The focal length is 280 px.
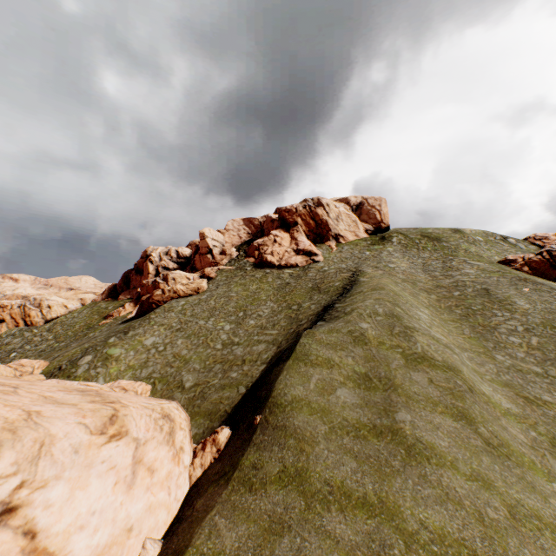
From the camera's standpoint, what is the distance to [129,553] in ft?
30.2

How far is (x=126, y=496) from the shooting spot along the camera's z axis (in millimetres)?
9969

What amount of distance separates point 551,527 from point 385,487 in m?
5.49

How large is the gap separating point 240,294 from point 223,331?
32.5 feet

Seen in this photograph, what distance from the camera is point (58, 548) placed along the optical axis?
25.5 feet

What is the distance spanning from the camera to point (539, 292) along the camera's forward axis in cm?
3050

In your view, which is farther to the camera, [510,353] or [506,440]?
[510,353]

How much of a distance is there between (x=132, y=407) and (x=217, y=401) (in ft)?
30.5

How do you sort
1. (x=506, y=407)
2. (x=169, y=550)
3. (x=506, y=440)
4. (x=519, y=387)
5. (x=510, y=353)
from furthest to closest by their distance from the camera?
1. (x=510, y=353)
2. (x=519, y=387)
3. (x=506, y=407)
4. (x=506, y=440)
5. (x=169, y=550)

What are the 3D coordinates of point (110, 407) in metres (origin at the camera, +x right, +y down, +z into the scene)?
(-7.03, 5.42, 11.68)

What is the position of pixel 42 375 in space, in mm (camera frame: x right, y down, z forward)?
(-23955, 9926, 28234)

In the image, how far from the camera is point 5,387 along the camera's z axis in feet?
36.4

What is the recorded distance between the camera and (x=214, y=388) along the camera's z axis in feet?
74.6

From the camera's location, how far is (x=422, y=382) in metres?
15.0

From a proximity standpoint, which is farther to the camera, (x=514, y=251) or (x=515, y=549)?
(x=514, y=251)

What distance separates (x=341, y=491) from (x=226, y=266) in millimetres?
46831

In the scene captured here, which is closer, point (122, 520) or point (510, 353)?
point (122, 520)

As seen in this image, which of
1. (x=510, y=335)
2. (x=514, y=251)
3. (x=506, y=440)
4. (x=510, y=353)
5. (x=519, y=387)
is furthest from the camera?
(x=514, y=251)

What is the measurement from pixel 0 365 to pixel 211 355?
19.9 meters

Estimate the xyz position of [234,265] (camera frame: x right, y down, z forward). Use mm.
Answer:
(-8232, -2411, 53219)

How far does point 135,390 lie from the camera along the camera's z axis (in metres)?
24.1

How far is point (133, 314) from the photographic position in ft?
156

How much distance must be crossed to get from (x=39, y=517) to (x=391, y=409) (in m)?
13.1
